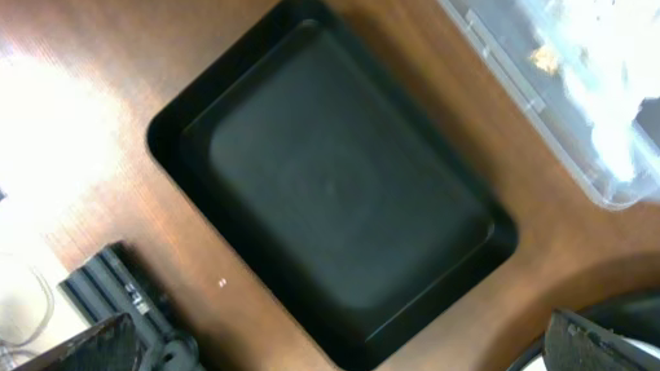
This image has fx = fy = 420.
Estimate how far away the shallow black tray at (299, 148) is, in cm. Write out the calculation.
Real size ≈ 27.8 cm
Edge pixels: (221, 57), (442, 311)
Size in pixels = √((442 − 221)² + (311 − 57)²) = 337 px
Distance = focal length × real size ÷ size in pixels = 420 × 27.8 ÷ 337 = 34.6 cm
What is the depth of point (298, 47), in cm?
36.6
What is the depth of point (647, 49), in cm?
31.8
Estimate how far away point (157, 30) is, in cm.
37.3
